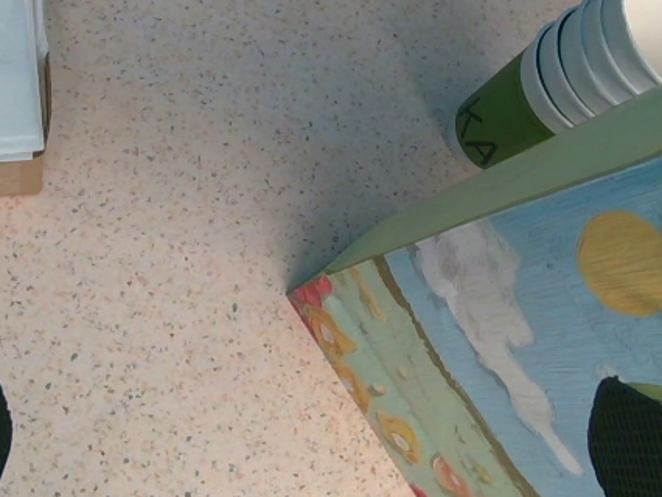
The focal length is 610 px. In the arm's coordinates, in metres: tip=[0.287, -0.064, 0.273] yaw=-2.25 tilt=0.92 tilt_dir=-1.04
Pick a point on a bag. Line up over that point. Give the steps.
Bag: at (524, 316)
Where the gripper would land: (94, 417)
Offset right in the image ≈ 0.119 m
Offset up in the image ≈ 0.034 m
Image right, in the arm's axes = (cos(yaw), sin(yaw)) = (cos(-2.25), sin(-2.25)) = (-0.628, -0.778)
Image up, in the arm's axes = (-sin(yaw), cos(yaw)) = (0.778, -0.628)
Move = offset right × image right + offset up × image up = 0.119 × (-0.628, -0.778) + 0.034 × (0.778, -0.628) = (-0.048, -0.114) m
New position = tip + move = (0.287, -0.064) + (-0.048, -0.114) = (0.239, -0.178) m
Distance to move = √((-0.048)² + (-0.114)²) = 0.124 m
Lined up already (within 0.02 m)? 0.124 ≥ 0.02, so no
